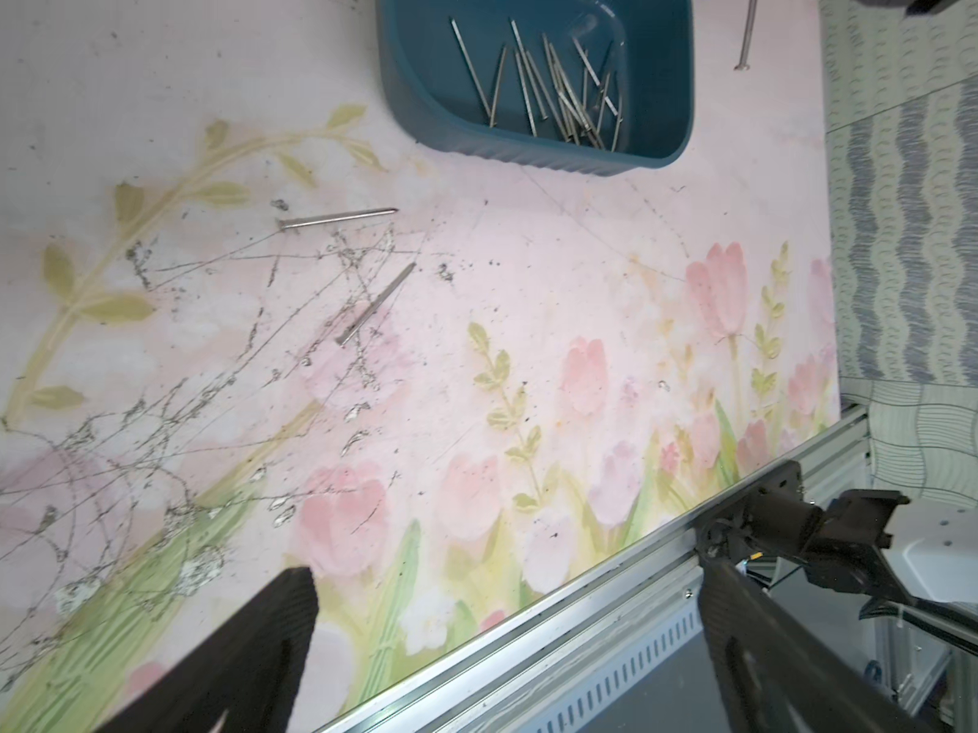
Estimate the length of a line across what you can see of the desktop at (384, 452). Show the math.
Real size ≈ 38.4 cm
Endpoints: (384, 102), (384, 689)
Size in the image = 689 - 102 = 587 px
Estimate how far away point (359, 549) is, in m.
0.282
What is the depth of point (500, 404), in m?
0.331
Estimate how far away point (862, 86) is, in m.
0.573
